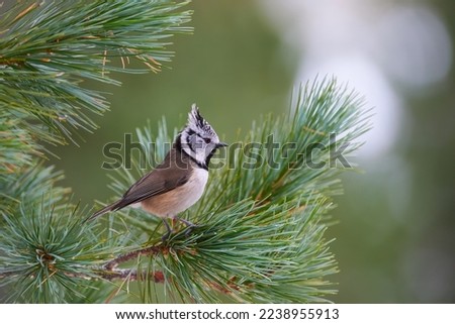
[request] how long the bird in real life
[reply] That's around 11.0 centimeters.
[request] Say the depth of the bird.
[reply] The depth is 79.2 centimeters.
